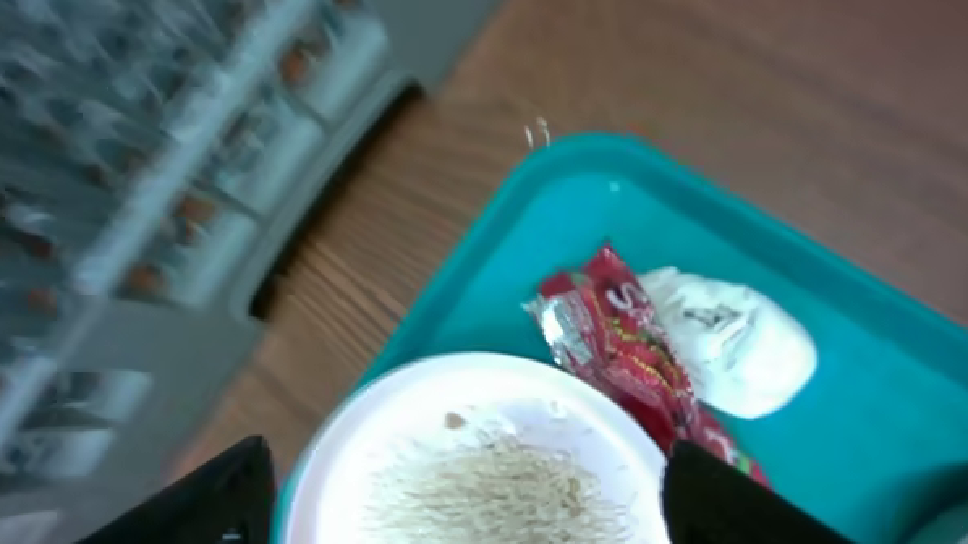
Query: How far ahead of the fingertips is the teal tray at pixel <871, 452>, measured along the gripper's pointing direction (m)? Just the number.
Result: 0.094
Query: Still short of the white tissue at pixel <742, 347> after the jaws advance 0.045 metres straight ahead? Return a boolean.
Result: True
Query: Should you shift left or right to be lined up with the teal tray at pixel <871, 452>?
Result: right
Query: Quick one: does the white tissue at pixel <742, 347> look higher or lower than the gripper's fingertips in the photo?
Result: Higher
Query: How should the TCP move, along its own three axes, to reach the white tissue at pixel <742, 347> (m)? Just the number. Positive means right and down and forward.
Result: [0.104, 0.037, 0.098]
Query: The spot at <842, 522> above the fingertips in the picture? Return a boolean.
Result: False
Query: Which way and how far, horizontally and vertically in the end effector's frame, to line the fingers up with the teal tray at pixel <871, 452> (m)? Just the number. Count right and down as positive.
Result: [0.167, 0.086]
